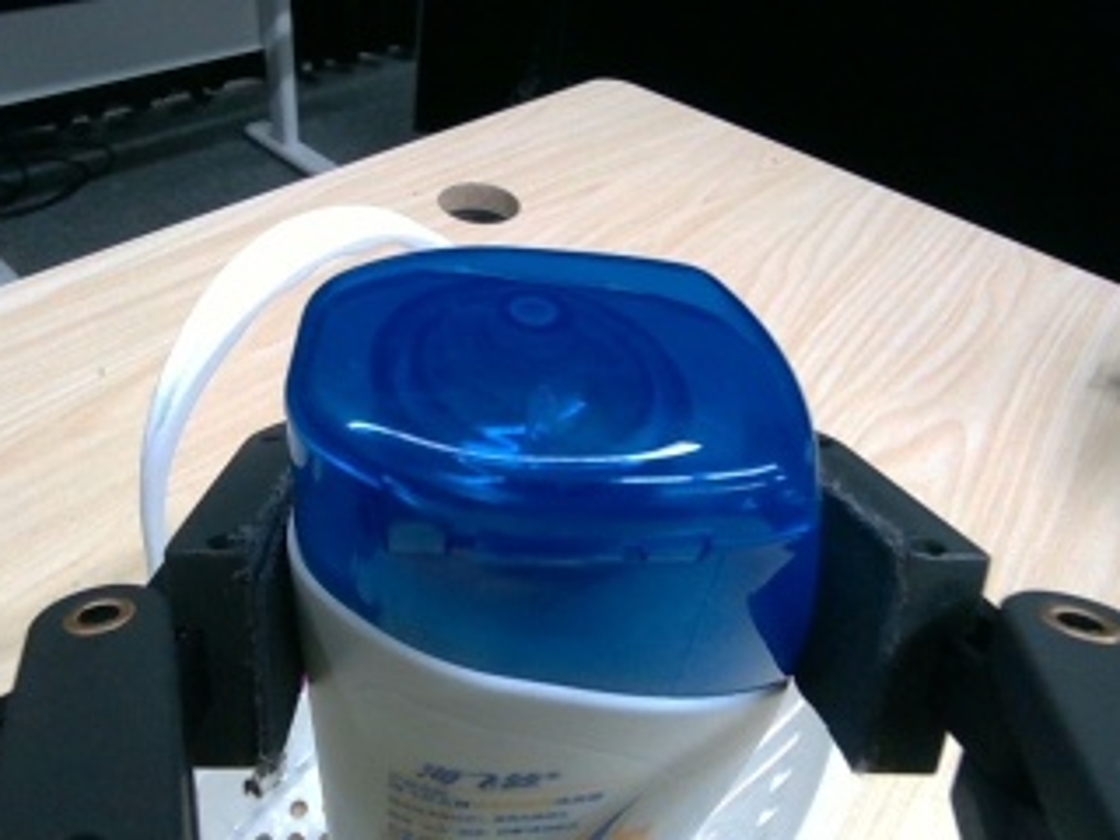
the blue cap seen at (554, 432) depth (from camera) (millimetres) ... 68
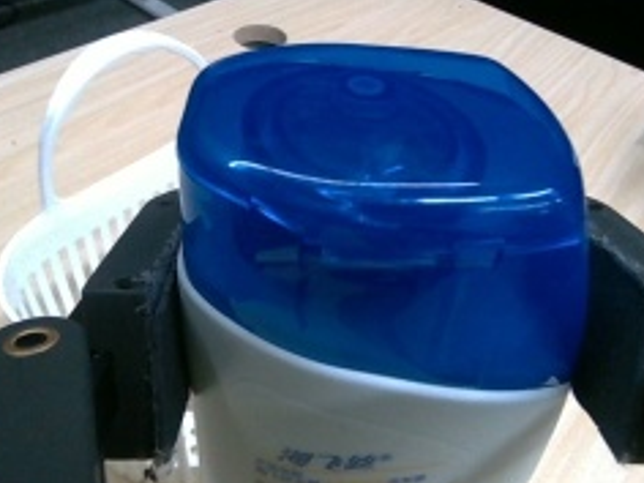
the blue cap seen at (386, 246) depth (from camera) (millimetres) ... 66
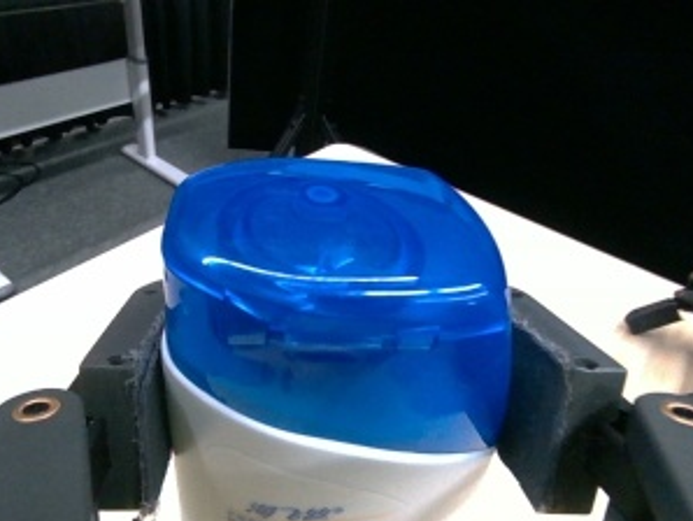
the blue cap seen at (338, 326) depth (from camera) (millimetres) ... 65
